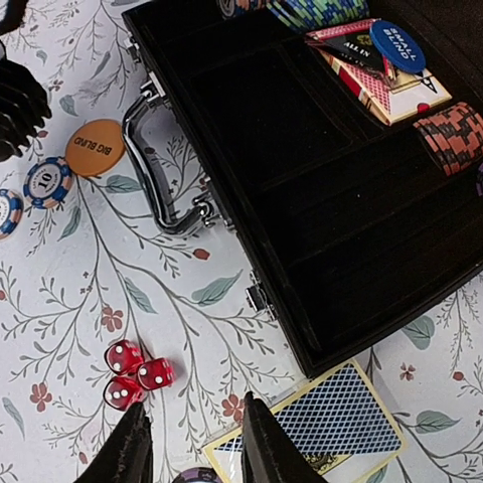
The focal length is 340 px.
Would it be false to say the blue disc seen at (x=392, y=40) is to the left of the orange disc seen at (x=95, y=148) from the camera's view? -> Yes
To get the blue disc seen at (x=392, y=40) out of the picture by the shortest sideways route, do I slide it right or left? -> Right
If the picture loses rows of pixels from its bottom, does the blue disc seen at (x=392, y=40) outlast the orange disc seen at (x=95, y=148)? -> Yes
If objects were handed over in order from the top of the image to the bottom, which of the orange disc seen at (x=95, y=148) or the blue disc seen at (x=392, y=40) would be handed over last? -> The orange disc
